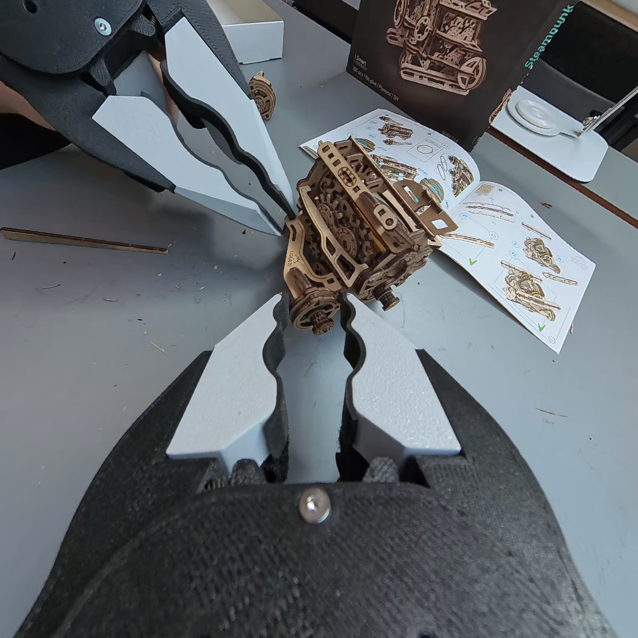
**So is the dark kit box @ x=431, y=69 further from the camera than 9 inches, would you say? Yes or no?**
yes

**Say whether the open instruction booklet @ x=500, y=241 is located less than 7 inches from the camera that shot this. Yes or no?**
no

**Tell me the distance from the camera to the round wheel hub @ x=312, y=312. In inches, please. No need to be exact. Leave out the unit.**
6

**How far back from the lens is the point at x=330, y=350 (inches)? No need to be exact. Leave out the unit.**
7

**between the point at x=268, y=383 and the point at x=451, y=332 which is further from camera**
point at x=451, y=332

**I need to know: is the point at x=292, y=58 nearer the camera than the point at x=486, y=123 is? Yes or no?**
no

